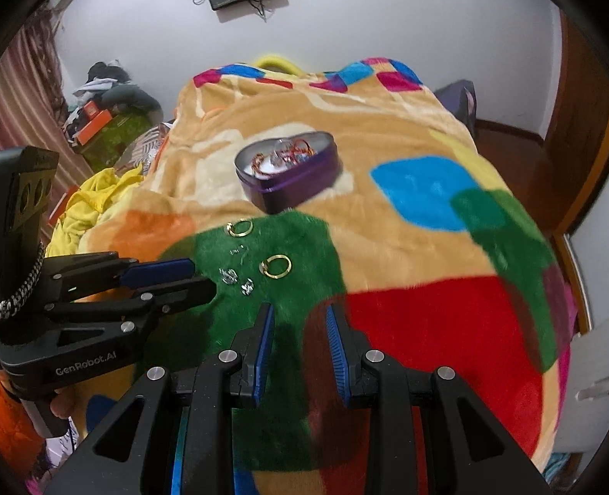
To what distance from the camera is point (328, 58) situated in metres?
1.062

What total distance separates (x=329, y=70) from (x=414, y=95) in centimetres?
93.7

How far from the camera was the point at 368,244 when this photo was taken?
0.480 ft

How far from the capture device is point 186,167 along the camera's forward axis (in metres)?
0.284

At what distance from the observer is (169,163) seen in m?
0.295

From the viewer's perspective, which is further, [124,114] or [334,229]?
[124,114]

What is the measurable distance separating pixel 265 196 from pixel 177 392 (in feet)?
0.500

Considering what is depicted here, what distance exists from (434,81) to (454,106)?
29.1 centimetres

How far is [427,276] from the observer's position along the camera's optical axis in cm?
12.6

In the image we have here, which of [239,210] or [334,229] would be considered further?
[239,210]

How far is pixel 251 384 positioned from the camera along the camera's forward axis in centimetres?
6.6

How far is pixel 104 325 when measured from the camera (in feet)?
0.243

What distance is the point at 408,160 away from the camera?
0.687 feet

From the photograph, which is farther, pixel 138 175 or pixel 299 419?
pixel 138 175

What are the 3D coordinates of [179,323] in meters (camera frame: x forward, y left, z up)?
(0.145, 0.087, -0.053)

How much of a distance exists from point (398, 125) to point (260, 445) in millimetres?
335

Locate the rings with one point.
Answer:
(276, 265)

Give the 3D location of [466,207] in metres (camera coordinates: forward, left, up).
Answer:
(0.161, -0.133, 0.033)
